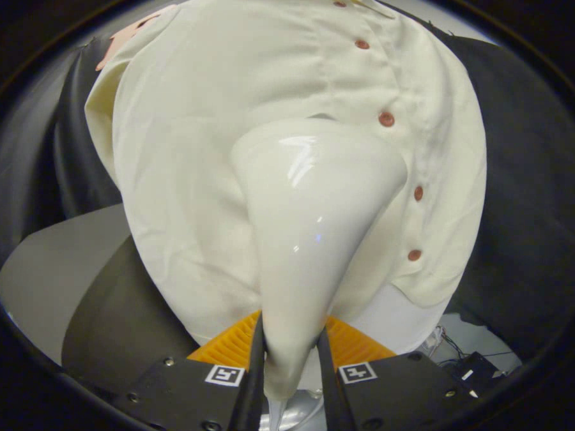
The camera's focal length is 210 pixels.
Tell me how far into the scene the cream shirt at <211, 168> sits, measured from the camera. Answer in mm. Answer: It's 133 millimetres away.
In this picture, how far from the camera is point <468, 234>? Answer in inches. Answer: It's 7.6 inches away.
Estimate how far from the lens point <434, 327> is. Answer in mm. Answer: Point <434, 327> sits about 242 millimetres away.
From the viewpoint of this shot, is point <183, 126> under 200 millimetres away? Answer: Yes
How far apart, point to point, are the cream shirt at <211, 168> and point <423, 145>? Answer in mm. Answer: Close to 178 millimetres.
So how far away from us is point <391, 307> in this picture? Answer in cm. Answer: That's 20.1 centimetres.
